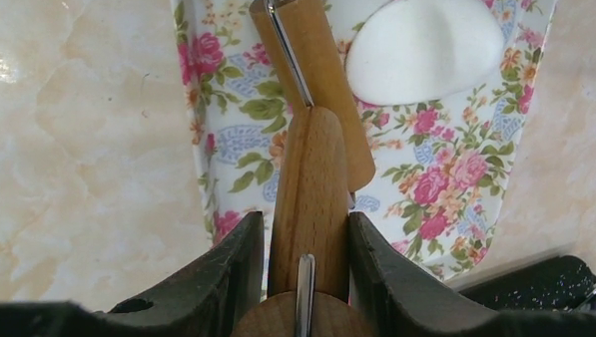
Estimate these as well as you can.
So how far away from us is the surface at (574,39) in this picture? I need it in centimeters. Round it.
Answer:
Approximately 28 cm.
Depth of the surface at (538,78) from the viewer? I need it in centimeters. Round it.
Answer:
About 29 cm from the camera.
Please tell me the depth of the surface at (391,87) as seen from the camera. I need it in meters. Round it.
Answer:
Looks like 0.23 m.
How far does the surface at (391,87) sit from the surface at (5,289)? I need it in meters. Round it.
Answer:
Estimated: 0.22 m.
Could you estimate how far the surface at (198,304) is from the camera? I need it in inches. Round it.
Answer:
Depth: 3 in.
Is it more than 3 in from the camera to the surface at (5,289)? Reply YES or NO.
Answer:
YES.
